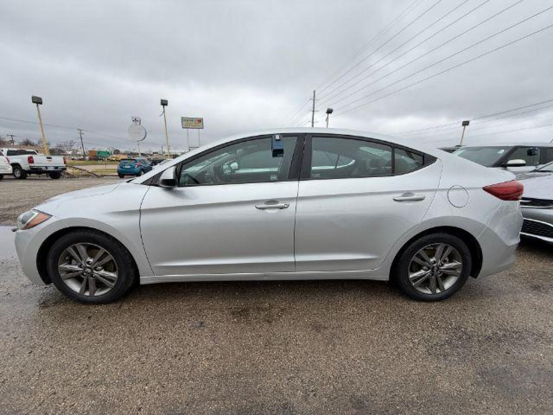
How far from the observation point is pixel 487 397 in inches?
66.0

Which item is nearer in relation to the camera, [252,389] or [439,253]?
[252,389]

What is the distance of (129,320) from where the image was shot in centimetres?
237

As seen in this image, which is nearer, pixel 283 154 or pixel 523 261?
pixel 283 154

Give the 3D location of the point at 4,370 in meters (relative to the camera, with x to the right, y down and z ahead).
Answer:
(-1.81, 1.09, 1.84)

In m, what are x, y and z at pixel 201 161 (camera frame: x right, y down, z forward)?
(-0.68, -0.42, 2.49)

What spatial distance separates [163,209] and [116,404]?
1.35 m

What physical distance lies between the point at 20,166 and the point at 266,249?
19006 millimetres

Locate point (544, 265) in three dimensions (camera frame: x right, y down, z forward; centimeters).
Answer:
(336, 73, 346)

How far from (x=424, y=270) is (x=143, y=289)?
2.78 m

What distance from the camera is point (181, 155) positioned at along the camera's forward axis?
2.43m

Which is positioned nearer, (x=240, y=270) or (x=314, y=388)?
(x=314, y=388)

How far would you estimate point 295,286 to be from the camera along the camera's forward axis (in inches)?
115

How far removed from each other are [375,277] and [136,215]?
2190mm

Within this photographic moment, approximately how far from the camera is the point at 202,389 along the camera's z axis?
173cm

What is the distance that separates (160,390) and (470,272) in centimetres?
277

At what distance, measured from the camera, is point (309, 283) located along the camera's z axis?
3.00m

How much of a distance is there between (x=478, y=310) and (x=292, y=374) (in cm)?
189

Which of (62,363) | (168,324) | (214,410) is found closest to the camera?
(214,410)

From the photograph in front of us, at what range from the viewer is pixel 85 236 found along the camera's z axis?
94.1 inches

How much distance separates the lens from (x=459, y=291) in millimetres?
2861

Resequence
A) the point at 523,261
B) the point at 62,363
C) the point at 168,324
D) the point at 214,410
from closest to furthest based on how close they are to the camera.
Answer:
the point at 214,410 → the point at 62,363 → the point at 168,324 → the point at 523,261

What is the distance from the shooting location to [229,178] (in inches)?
97.2
